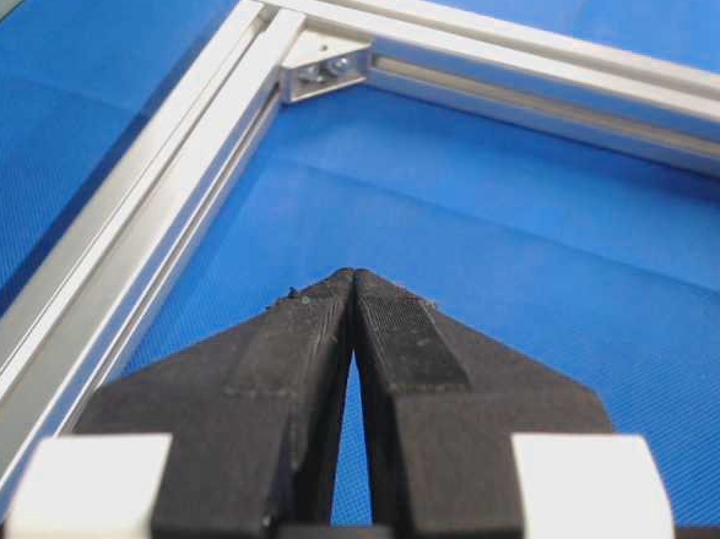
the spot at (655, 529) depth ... 6.2 centimeters.
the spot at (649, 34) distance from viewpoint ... 39.1 centimeters.
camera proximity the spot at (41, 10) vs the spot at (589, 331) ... The spot at (589, 331).
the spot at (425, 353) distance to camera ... 9.3 centimeters.
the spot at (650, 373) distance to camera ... 26.3 centimeters.
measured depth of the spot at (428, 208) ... 30.2 centimeters.
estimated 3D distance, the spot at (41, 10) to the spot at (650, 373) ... 31.0 centimeters.
